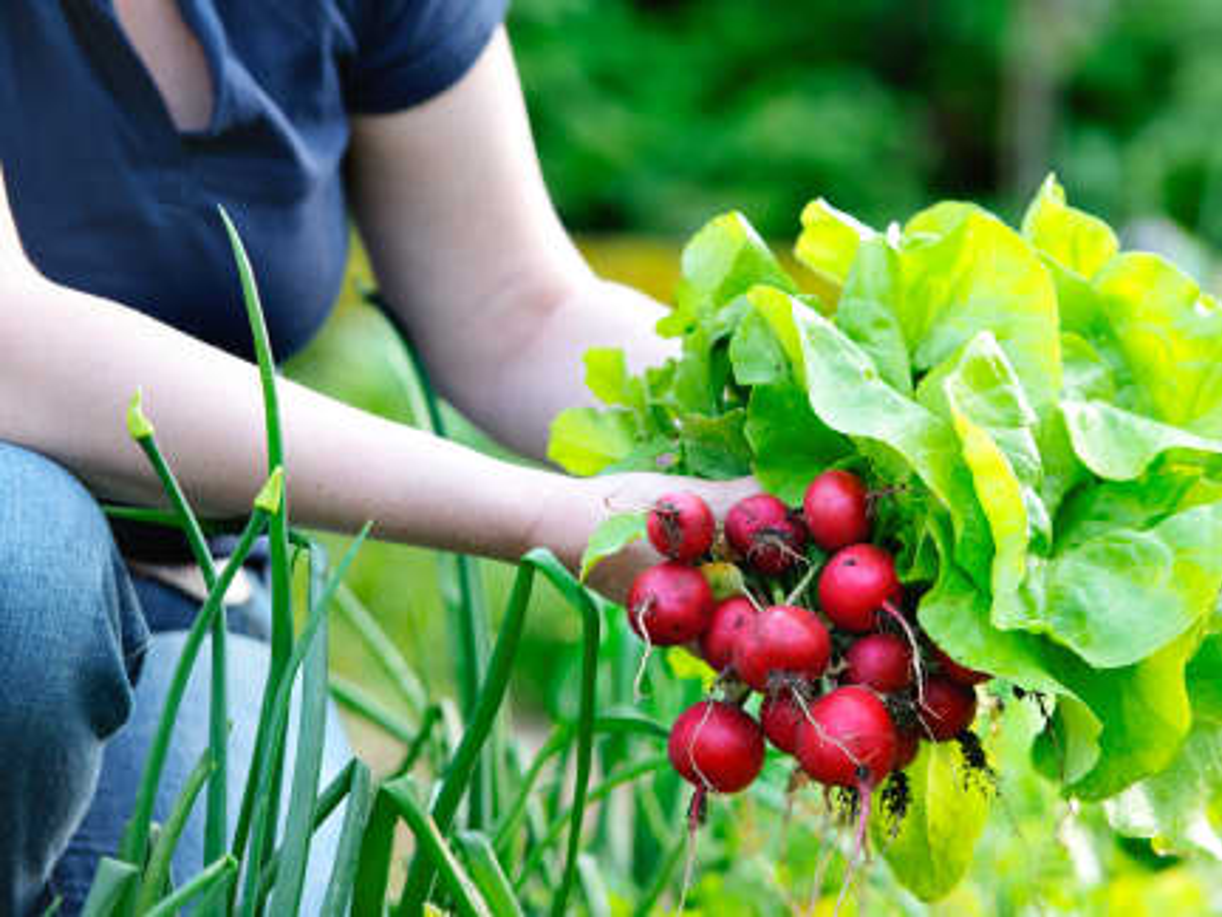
Along the camera's viewing axis, the lettuce is 0.910 m out.
The camera is separated from the radish at pixel (x=850, y=754) by 0.873 m.
Depth-wise, of the point at (x=425, y=261) and the bunch of radishes, the nearer is the bunch of radishes.
The distance between the camera and the red radish at pixel (x=717, y=748) comes out to 0.897 m.
From the lens, the point at (x=1045, y=609) is about 0.904 m away.
